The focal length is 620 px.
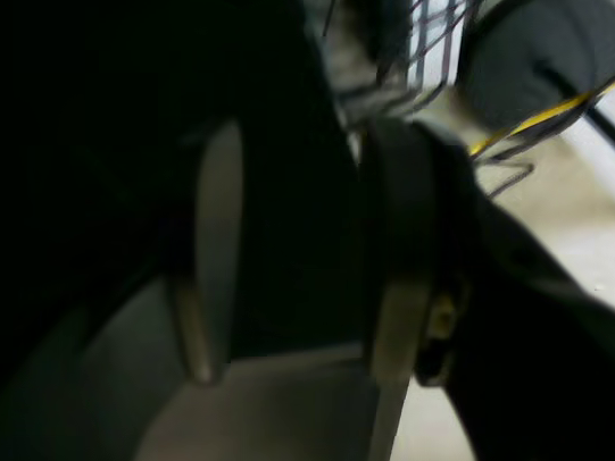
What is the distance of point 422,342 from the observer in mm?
92

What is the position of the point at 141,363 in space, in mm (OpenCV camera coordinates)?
(-22, 18, 85)

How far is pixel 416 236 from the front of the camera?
0.282 feet

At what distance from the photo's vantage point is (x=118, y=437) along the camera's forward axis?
0.081 meters

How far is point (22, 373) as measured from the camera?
6.2 centimetres

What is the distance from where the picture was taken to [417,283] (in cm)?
8.6

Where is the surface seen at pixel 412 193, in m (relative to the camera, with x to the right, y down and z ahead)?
(0.015, -0.005, 0.087)

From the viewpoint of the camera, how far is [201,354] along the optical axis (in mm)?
96

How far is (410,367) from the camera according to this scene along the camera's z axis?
0.095 meters

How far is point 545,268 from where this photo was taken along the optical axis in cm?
8.0

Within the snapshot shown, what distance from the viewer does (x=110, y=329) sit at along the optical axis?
77mm

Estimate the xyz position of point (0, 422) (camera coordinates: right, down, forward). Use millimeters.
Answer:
(-29, 18, 59)
